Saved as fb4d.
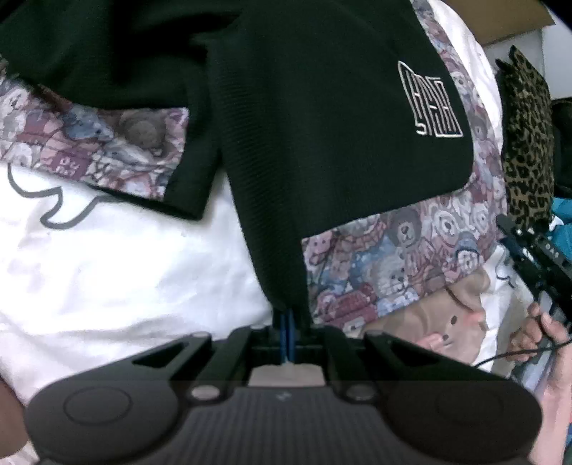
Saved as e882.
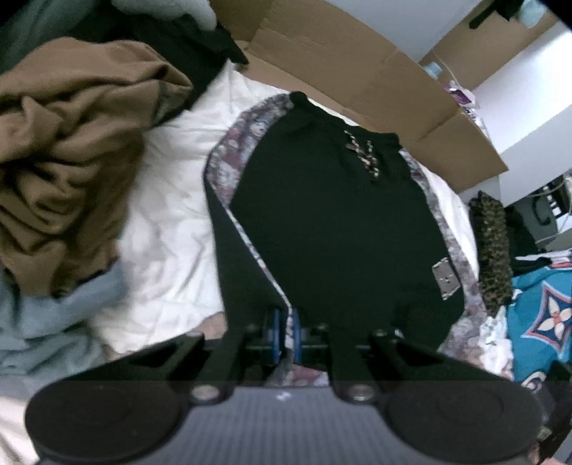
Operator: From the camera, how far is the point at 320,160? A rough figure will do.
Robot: About 398 millimetres
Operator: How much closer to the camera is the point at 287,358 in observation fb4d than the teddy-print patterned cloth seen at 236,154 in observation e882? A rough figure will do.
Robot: 229 millimetres
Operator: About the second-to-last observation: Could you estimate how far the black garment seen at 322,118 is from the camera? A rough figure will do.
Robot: About 167 millimetres
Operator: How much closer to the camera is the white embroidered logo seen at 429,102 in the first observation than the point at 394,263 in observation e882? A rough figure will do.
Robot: 183 millimetres
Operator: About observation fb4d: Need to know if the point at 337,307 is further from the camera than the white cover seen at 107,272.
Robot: Yes
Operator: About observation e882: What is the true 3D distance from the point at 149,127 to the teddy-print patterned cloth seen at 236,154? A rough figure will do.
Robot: About 141 millimetres
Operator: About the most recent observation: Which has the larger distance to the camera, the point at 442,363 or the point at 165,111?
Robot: The point at 165,111
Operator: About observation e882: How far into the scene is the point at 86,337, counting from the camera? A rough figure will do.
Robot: About 184 millimetres
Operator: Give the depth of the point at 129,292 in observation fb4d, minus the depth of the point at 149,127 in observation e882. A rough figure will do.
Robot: -69 millimetres
